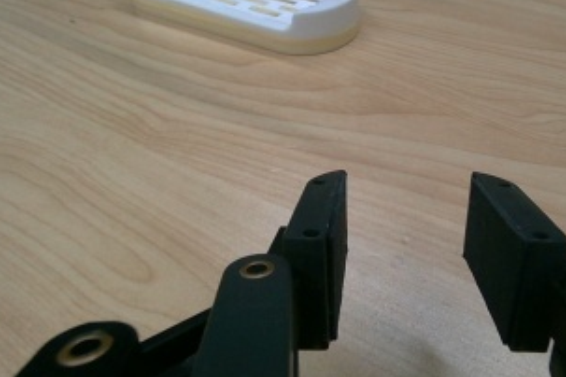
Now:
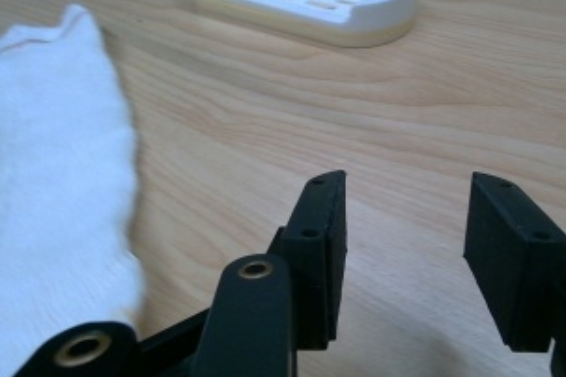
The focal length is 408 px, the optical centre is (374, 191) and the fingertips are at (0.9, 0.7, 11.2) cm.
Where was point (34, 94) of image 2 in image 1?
out of view
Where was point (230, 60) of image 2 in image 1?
[169, 65]
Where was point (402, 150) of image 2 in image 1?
[340, 159]
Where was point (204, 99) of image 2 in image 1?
[139, 106]
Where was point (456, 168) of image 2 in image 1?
[392, 177]
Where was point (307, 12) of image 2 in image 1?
[249, 18]
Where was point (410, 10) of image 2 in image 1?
[354, 18]
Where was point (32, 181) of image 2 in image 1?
out of view
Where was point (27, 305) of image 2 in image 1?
out of view
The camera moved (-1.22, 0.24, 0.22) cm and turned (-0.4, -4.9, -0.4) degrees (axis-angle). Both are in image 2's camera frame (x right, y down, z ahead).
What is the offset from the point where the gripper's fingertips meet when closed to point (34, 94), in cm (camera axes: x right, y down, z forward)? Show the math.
In image 1: out of view, so can't triangulate
Estimated depth: about 21.0 cm
Right of the camera: about -17.7 cm
Down from the camera: about -5.1 cm
From the fingertips = (right, down, depth) - fingertips = (-17.7, -5.1, 21.0) - (0.9, 0.7, 11.2) = (-18.6, -5.8, 9.8) cm
Between the fingers? no
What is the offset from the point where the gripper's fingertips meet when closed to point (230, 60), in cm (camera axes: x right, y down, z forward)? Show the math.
In image 1: (169, 65)
Lens distortion: small
Without the rotation = (169, 65) rotated by (0.4, 4.9, 0.4) degrees = (211, 65)
Parallax in x = 211 - 230 = -19 px
Pixels from centre = 211 - 374 = -163 px
Depth = (focal length * move right - pixels from centre * move ahead) / parallax = (408 * (-1.22) - (-163) * 0.22) / (-19) = (-497.76 - (-35.86)) / (-19) = -461.9 / (-19) = 24.3 cm
Right of the camera = (x - centre x) * depth / focal length = (230 - 374) * 24.3 / 408 = -8.6 cm
Down from the camera = (y - centre y) * depth / focal length = (60 - 191) * 24.3 / 408 = -7.8 cm
From the fingertips = (right, down, depth) - fingertips = (-8.6, -7.8, 24.3) - (0.9, 0.7, 11.2) = (-9.5, -8.5, 13.1) cm
Between the fingers? no
